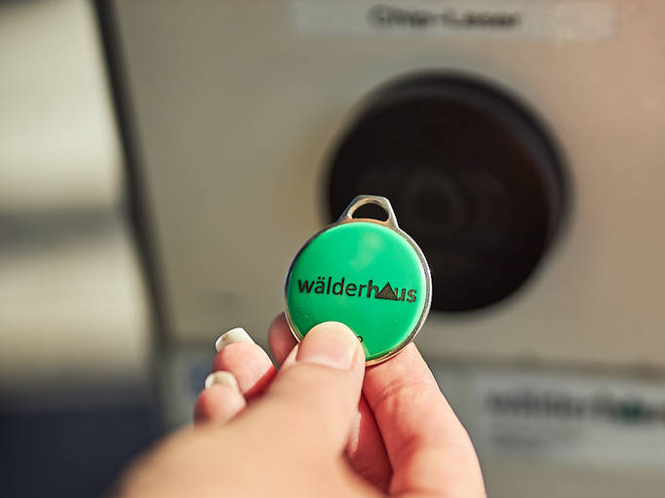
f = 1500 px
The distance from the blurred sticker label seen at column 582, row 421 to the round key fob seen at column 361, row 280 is 4.9 inches.
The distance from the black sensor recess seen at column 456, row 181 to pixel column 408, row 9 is 2.0 inches.
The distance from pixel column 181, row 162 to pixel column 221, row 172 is 0.5 inches.
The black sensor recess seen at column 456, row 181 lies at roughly 16.3 inches from the camera.
